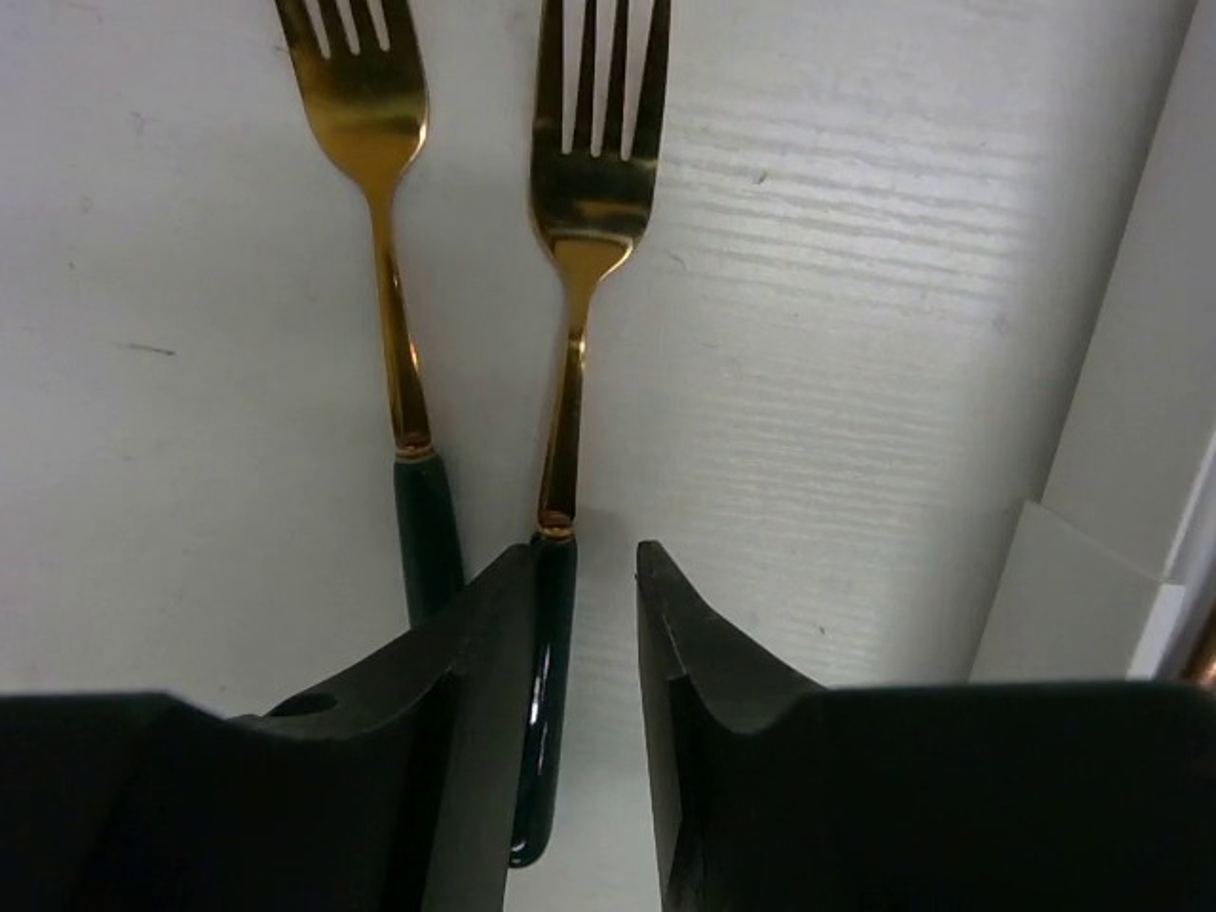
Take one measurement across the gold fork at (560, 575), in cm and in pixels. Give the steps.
Physical size: about 15.5 cm
Opposite edges: (538, 855), (595, 155)
Size in the image = sqrt((595 - 538)^2 + (855 - 155)^2) = 702 px
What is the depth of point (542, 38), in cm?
13.6
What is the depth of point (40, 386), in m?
0.157
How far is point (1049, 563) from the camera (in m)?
0.146
